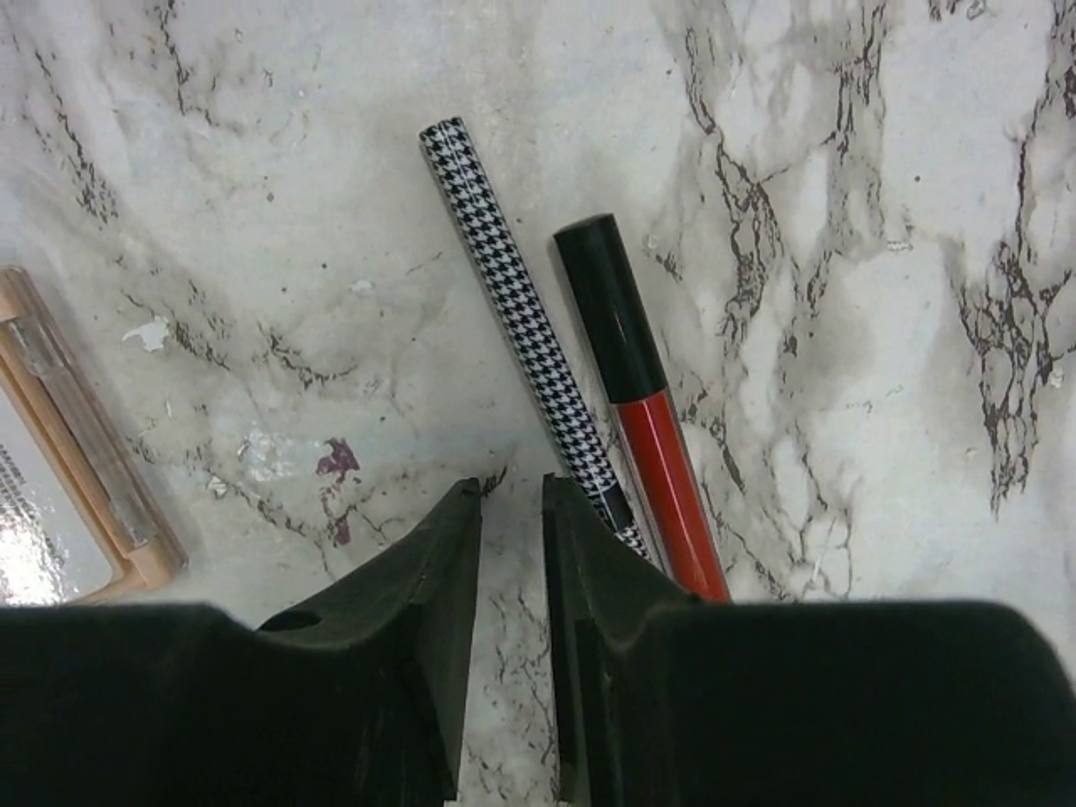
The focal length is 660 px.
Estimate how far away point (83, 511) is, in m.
0.129
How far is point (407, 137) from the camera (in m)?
0.134
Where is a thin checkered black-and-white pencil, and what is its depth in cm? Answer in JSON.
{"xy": [449, 152], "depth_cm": 12.9}
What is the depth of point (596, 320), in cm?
13.8
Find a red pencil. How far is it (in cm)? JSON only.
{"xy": [589, 244], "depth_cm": 13.4}
